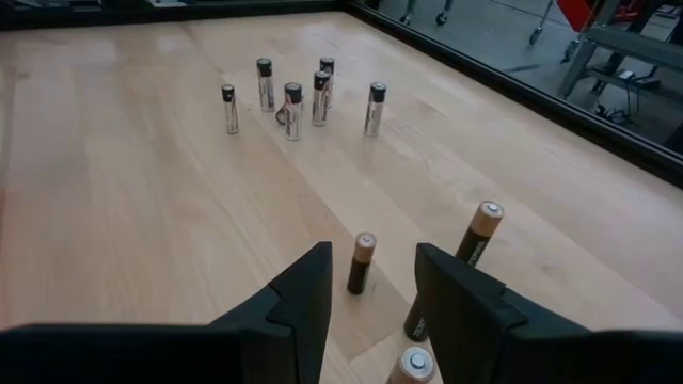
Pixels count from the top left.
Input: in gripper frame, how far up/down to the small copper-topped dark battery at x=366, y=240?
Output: 2.5 cm down
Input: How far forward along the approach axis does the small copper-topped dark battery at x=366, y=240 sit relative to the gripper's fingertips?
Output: ~5.6 cm
